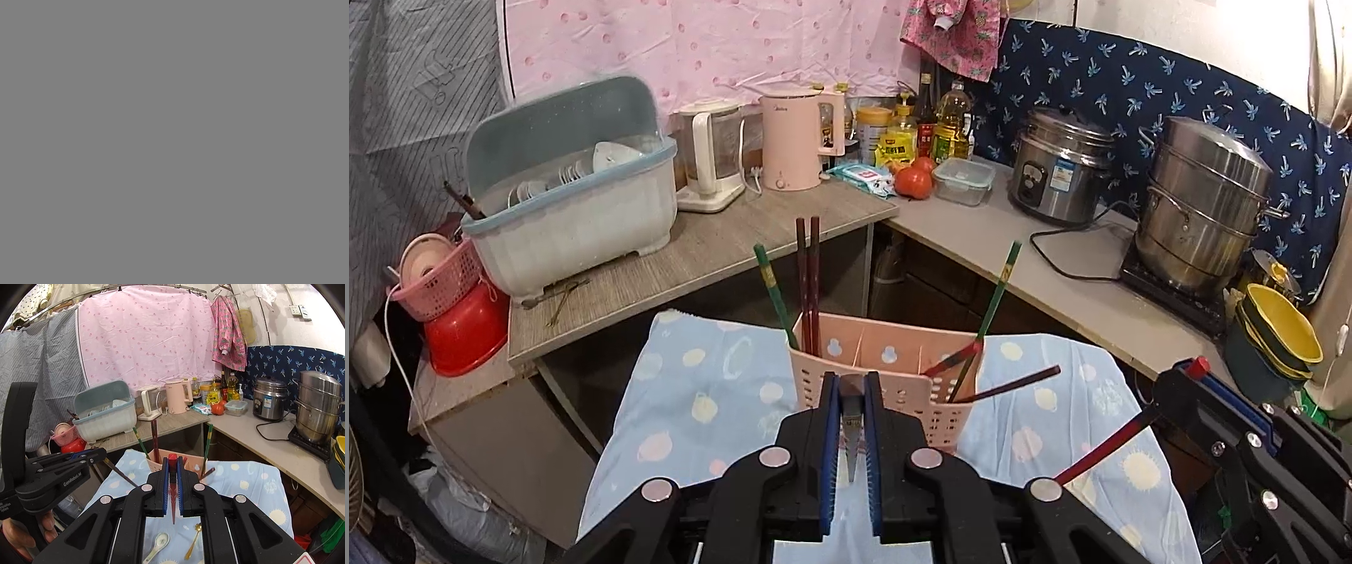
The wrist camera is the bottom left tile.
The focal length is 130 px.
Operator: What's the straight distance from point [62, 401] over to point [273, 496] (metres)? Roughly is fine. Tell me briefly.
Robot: The real-world distance between point [62, 401] and point [273, 496] is approximately 1.30 metres.
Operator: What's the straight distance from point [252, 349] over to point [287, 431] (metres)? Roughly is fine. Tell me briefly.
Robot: The real-world distance between point [252, 349] and point [287, 431] is approximately 0.74 metres.
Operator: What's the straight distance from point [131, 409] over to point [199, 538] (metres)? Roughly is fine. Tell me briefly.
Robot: The real-world distance between point [131, 409] and point [199, 538] is approximately 0.71 metres.
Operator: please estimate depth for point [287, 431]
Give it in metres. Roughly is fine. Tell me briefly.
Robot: The range from the camera to point [287, 431] is 0.58 metres.
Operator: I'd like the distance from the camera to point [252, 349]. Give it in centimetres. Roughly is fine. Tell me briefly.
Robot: In camera coordinates, point [252, 349] has a depth of 84 centimetres.
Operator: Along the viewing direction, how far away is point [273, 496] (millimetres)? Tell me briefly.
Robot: Point [273, 496] is at a depth of 303 millimetres.
